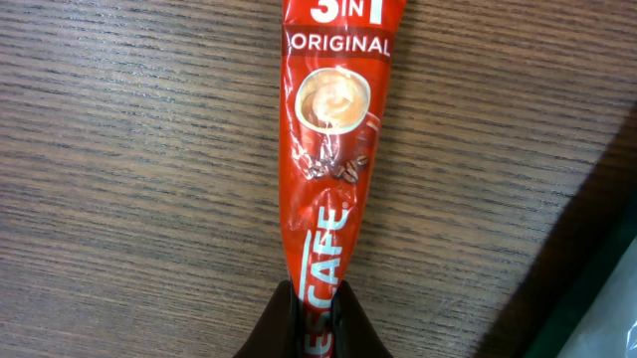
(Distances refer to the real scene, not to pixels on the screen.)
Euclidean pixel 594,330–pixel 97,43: 6 inches
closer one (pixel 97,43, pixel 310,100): pixel 310,100
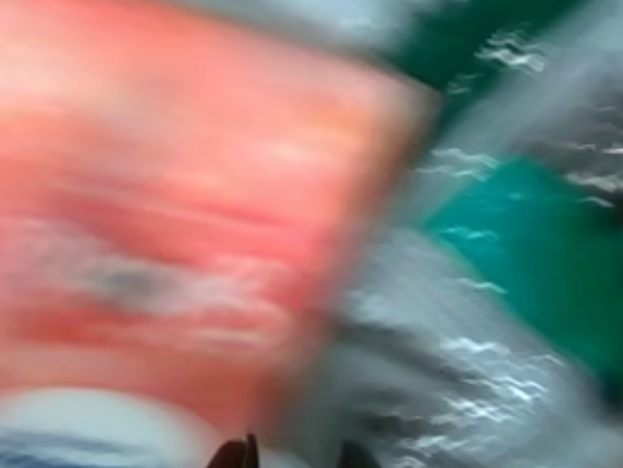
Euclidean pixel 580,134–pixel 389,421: 2 inches
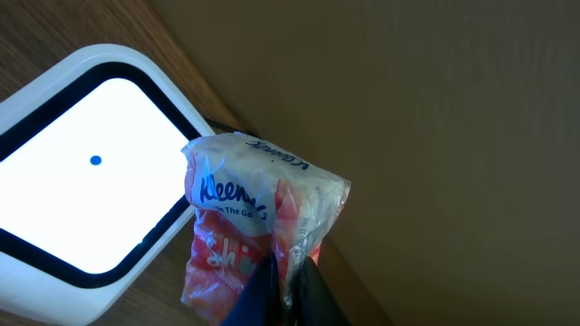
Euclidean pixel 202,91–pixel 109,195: 6 inches
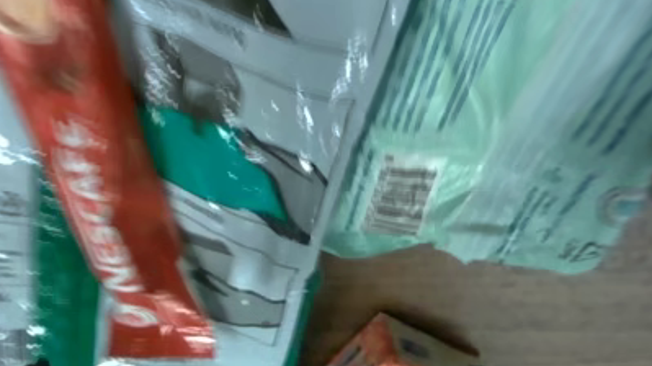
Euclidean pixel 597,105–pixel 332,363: 5 inches
